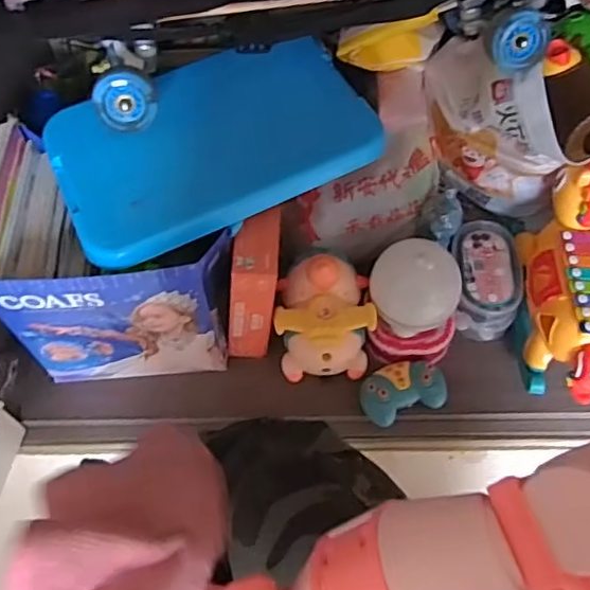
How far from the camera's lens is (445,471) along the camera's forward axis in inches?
33.17

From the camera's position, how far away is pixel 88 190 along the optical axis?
2.306 ft

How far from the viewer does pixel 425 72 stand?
0.835m

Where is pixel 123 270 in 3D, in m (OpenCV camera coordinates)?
(-0.188, -0.030, 0.678)

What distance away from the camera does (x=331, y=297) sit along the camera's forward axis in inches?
30.77

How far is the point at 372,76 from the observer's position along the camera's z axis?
0.802 meters

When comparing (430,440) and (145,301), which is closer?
(145,301)

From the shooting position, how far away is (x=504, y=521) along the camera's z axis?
0.222 m

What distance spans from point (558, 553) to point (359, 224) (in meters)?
0.643

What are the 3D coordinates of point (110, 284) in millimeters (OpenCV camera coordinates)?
(-198, -15, 663)

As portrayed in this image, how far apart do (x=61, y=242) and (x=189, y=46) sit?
351mm

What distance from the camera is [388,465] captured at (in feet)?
2.764

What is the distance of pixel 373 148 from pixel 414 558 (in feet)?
1.865

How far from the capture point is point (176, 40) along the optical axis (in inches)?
33.59

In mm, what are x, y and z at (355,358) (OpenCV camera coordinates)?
(82, 80, 816)

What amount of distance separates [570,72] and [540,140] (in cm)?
8.2

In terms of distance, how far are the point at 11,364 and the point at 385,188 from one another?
1.752ft

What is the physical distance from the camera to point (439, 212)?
0.796 meters

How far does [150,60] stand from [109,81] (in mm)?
95
